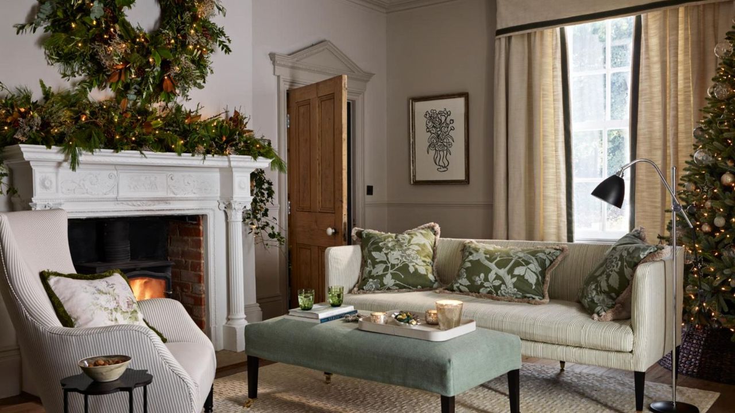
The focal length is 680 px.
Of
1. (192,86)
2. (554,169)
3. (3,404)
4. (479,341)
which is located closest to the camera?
(479,341)

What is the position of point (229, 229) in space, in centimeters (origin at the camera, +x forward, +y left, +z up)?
(452, 92, -16)

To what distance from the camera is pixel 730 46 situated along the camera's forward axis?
407 cm

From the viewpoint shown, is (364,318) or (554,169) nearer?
(364,318)

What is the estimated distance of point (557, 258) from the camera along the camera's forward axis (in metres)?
3.91

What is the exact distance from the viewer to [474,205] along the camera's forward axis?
242 inches

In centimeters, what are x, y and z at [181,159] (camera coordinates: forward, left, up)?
(410, 112, 28)

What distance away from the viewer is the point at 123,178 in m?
3.94

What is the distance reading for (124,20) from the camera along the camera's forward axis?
13.2 feet

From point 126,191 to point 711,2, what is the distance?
4136mm

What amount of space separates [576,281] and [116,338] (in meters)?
2.60

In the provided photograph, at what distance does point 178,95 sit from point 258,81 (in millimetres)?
1066

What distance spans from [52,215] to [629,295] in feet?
9.10

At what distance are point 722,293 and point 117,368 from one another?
329 centimetres

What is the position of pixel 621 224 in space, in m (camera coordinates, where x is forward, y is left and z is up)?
(5.41, -2.03, -0.14)

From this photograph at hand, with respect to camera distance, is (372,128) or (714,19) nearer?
(714,19)

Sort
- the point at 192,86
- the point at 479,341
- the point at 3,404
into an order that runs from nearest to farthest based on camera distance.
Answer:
the point at 479,341, the point at 3,404, the point at 192,86

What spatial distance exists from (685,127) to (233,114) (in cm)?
324

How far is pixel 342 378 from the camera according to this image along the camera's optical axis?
3881 mm

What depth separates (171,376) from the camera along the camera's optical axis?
8.09ft

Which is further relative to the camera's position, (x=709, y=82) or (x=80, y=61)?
(x=709, y=82)

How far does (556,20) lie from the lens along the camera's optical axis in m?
5.51

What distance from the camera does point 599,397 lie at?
3.49 m
